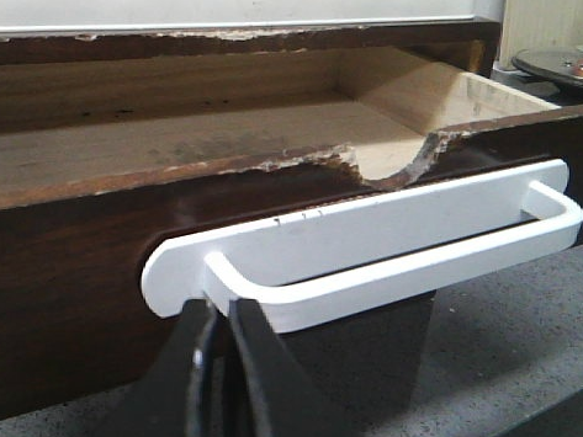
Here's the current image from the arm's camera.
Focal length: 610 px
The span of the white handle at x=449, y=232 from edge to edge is 3.2 centimeters.
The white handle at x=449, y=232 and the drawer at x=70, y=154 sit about 22.3 centimeters from each other.
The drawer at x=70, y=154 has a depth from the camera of 35.0 centimeters.
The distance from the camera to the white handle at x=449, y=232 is 19.8 centimeters.
